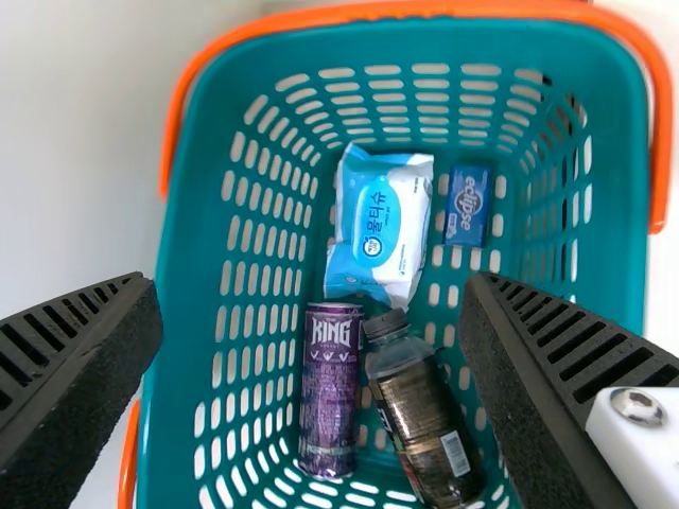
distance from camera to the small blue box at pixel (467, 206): 38.3 cm
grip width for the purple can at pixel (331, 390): 5.1 cm
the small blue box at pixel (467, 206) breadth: 3.6 cm
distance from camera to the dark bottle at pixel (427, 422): 32.9 cm
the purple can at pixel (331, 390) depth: 36.4 cm
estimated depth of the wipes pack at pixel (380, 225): 37.5 cm
